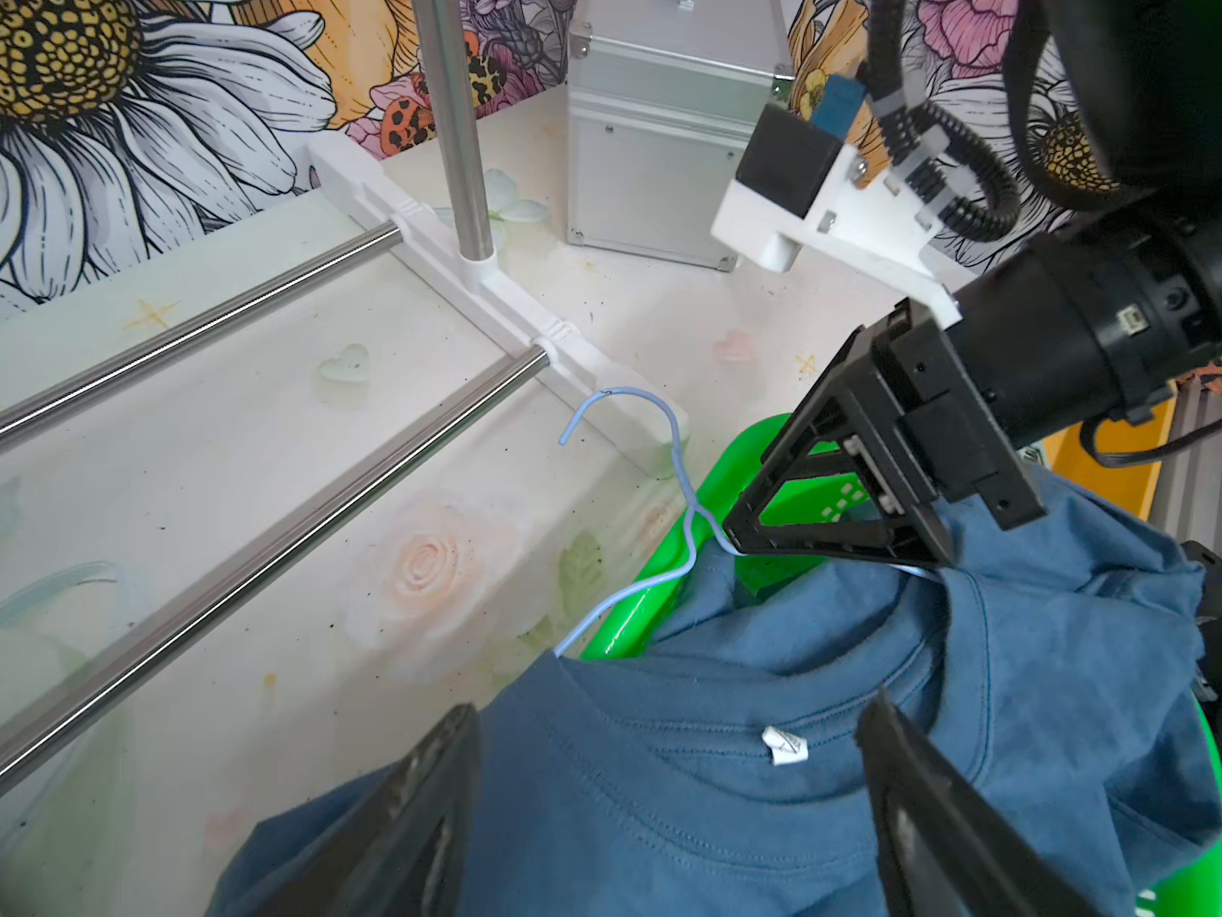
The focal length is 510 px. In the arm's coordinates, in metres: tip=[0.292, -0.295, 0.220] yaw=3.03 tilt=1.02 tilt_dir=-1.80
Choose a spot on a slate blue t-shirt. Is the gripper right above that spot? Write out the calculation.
Slate blue t-shirt: at (640, 810)
Spot straight below the gripper: (631, 751)
Error right in the picture: about 0.004 m
Error up in the picture: about -0.015 m
Picture right, in the arm's axes = (cos(yaw), sin(yaw)) = (cos(3.03), sin(3.03)) = (-0.994, 0.111)
Picture up, in the arm's axes = (-sin(yaw), cos(yaw)) = (-0.111, -0.994)
Move = error right * picture right + error up * picture up = 0.004 * (-0.994, 0.111) + (-0.015) * (-0.111, -0.994) = (-0.002, 0.015) m
Target = tip + move = (0.292, -0.295) + (-0.002, 0.015) = (0.290, -0.280) m
Distance to move = sqrt((-0.002)^2 + 0.015^2) = 0.015 m
Lined up (within 0.02 m)? 0.015 < 0.02, so yes
